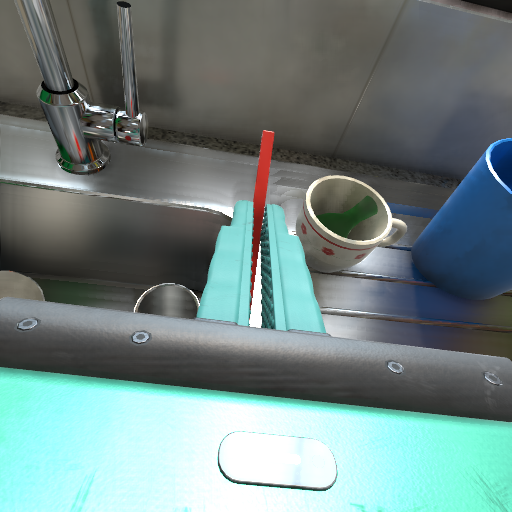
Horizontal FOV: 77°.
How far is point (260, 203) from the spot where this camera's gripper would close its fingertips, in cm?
1.2

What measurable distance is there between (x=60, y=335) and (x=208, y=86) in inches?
14.16

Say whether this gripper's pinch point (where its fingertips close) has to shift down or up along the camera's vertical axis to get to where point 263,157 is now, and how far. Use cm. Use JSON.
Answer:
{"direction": "up", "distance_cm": 4.2}

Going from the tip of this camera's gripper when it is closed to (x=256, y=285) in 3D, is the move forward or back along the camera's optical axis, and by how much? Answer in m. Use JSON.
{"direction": "forward", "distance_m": 0.099}

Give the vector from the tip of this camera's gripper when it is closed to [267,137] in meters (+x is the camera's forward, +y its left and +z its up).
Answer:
(0.008, -0.007, 0.056)

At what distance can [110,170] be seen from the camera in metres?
0.351

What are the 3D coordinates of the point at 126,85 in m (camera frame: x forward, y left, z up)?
(0.280, 0.112, 0.148)

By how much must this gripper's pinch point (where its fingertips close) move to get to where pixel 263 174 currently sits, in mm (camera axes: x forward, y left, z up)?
(6, -4, 31)

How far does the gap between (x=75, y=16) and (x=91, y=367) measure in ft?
1.245

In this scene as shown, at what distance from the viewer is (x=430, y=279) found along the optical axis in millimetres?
349

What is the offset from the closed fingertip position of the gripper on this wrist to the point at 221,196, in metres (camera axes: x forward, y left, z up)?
(0.152, 0.039, 0.043)

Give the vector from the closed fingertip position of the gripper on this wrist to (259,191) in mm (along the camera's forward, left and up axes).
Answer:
(5, -2, 19)

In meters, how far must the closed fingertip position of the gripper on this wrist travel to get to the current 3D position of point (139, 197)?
0.184

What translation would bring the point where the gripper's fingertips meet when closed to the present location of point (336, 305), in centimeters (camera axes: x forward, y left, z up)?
(11.0, -7.9, -7.2)

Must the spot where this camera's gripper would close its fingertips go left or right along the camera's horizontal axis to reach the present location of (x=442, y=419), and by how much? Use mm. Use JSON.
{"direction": "right", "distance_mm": 36}

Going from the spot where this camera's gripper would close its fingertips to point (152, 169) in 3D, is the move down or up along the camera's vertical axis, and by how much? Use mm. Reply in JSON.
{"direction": "up", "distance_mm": 74}

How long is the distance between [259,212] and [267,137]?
0.169ft

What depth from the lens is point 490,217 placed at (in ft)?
0.869

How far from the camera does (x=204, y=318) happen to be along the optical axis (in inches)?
3.71

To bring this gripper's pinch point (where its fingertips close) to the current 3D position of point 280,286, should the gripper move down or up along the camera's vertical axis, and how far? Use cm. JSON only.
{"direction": "down", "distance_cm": 3.4}
